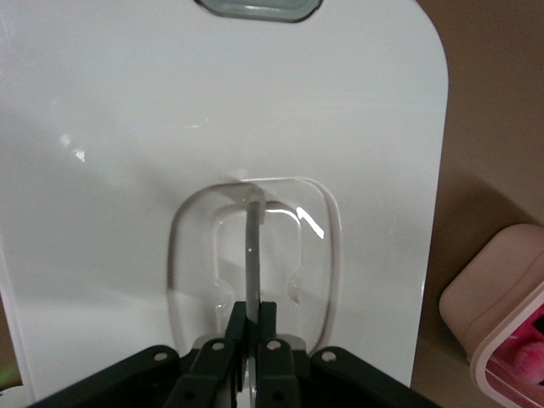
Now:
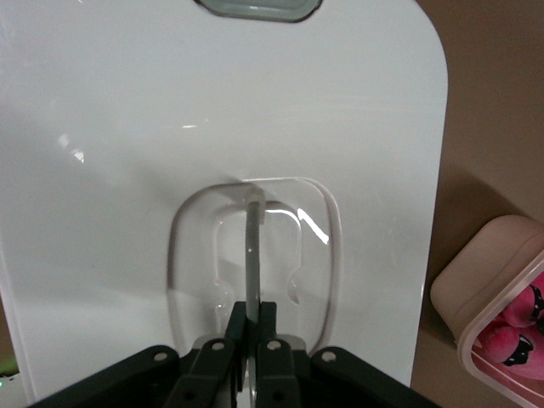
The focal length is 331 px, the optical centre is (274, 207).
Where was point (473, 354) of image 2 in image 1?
[487, 371]
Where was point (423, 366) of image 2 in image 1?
[432, 383]
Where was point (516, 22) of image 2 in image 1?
[527, 22]
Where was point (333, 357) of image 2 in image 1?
on the gripper
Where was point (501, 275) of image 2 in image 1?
[517, 288]
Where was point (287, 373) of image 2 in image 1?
on the gripper
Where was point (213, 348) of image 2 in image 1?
on the gripper
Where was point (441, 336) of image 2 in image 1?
[451, 350]
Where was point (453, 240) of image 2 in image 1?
[463, 249]
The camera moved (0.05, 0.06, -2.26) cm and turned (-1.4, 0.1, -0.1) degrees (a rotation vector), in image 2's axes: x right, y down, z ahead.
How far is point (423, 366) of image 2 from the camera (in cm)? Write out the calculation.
In image 1: (432, 383)
Lens distortion: small
Without the rotation = (432, 383) rotated by (1.4, -0.1, 0.1) degrees = (429, 373)
Shift in y = 373 - 366 = 7 px, too small to triangulate
Depth by eye ≈ 60.2 cm
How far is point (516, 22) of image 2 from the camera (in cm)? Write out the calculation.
In image 1: (527, 22)
Lens distortion: small
Without the rotation = (527, 22) rotated by (1.4, -0.1, 0.1) degrees = (530, 12)
Shift in x = 530 - 516 = 14 px
Pixels from centre = 530 - 274 = 256 px
Depth = (focal length * move right - pixels from centre * move ahead) / shift = (331 * 0.05 - 256 * (-2.26)) / 14 = (16.55 - (-578.56)) / 14 = 595.11 / 14 = 42.5 cm
